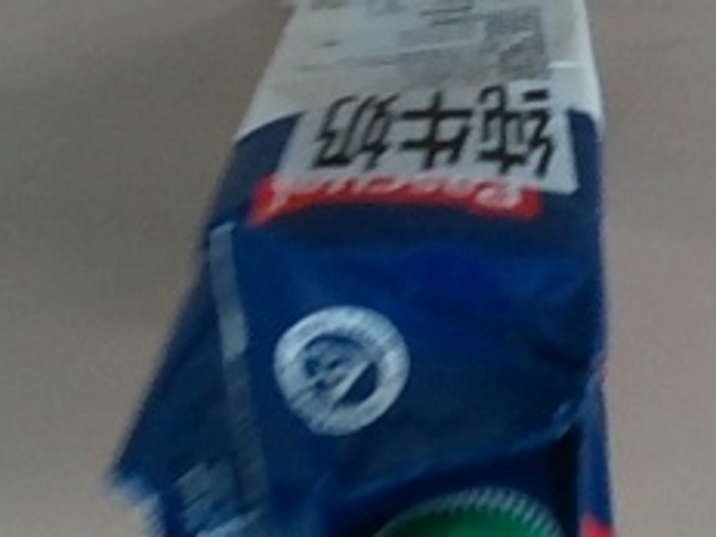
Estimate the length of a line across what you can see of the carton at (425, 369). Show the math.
Real span: about 6.3 cm
Edge pixels: (151, 381), (601, 362)
Span in pixels = sqrt((601 - 151)^2 + (381 - 362)^2) = 450 px
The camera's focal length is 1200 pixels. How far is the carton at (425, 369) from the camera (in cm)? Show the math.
Depth = focal length * real span / span in pixels = 1200 * 6.3 / 450 = 16.8 cm
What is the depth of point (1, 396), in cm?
39.0
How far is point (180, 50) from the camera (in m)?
0.34
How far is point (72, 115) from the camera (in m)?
0.34
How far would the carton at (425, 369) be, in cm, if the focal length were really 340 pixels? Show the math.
Depth = focal length * real span / span in pixels = 340 * 6.3 / 450 = 4.8 cm
